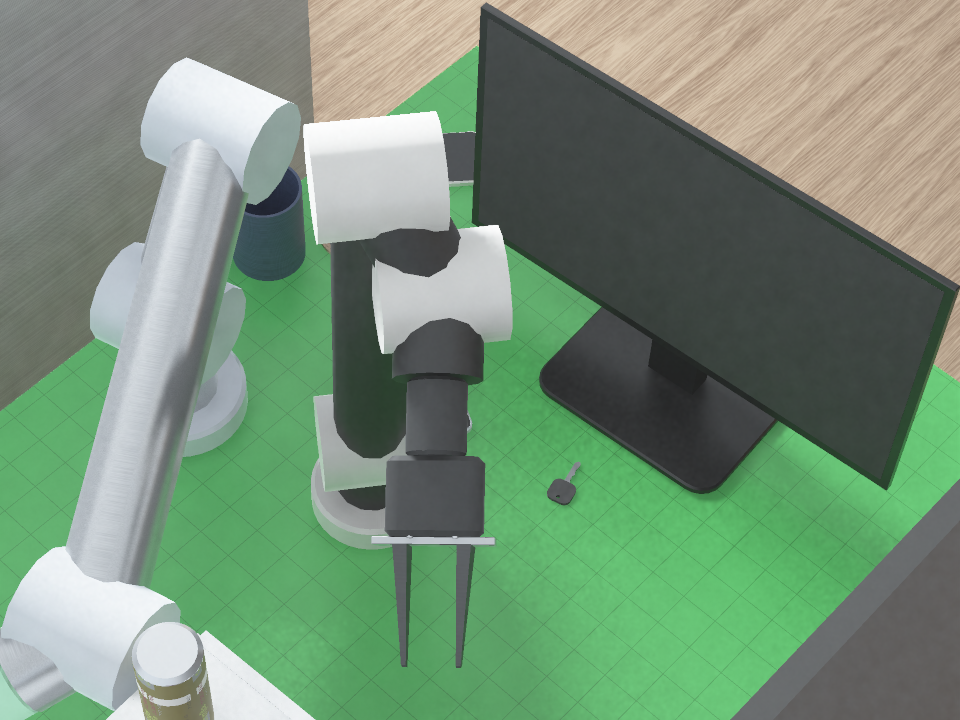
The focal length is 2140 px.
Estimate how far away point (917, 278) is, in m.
1.789
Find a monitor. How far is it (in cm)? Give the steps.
Pixel: (695, 276)
Edge pixels: (473, 178), (907, 437)
Size in pixels = sqrt((907 - 473)^2 + (437 - 178)^2) = 505 px
True size ≈ 50.5 cm
Depth = focal length * true size / size in pixels = 2140 * 50.5 / 505 = 214.0 cm
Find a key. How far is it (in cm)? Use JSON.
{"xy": [563, 488], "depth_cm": 209.3}
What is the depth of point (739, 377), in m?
2.059
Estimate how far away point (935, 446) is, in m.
2.138
